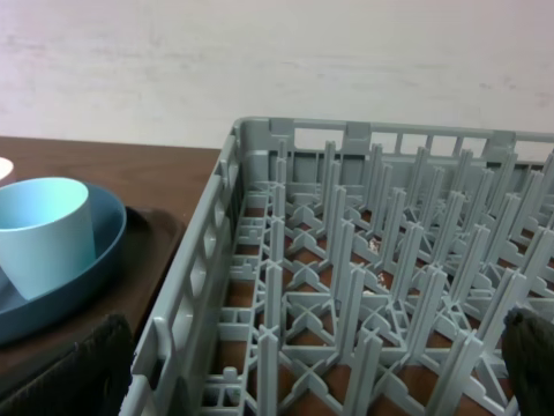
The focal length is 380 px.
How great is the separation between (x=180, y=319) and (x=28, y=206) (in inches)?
7.85

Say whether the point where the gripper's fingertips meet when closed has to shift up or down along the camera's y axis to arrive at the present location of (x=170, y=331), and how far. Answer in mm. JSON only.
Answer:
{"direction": "down", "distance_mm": 26}

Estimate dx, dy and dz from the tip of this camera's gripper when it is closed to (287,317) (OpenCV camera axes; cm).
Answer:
(0.1, 5.4, 20.9)

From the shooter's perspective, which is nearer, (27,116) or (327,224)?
(327,224)

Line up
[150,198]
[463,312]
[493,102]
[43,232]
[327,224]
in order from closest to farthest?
[43,232] → [463,312] → [327,224] → [150,198] → [493,102]

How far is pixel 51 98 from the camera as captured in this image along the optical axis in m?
0.61

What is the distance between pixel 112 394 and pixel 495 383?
26.0 centimetres

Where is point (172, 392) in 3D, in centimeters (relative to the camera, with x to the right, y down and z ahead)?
(-5.2, 9.2, 19.2)

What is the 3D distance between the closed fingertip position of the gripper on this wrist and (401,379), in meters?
0.21

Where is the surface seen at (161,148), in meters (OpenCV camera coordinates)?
(-0.185, -0.096, 0.622)

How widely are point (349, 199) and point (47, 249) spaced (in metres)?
0.31

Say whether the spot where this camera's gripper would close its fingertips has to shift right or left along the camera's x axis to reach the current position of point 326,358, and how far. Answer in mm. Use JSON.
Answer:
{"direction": "right", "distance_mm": 28}

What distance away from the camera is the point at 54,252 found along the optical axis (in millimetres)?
292

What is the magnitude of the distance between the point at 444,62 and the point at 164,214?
1.451 feet

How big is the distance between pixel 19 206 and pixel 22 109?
0.38 m

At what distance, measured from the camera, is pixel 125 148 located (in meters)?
0.62

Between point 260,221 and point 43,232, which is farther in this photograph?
point 260,221

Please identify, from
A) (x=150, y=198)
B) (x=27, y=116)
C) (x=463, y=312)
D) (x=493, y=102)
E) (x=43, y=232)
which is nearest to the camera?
(x=43, y=232)

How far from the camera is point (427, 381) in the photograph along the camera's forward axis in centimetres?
26.2

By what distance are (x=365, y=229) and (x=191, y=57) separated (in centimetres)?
35.7

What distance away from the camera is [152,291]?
0.34 m

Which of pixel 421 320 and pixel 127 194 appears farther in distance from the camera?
pixel 127 194

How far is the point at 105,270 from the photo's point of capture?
32.2cm

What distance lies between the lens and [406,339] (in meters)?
0.28

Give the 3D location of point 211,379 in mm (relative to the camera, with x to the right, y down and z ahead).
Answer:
(-42, 112, 250)

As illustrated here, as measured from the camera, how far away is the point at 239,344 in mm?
286

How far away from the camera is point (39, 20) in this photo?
551 mm
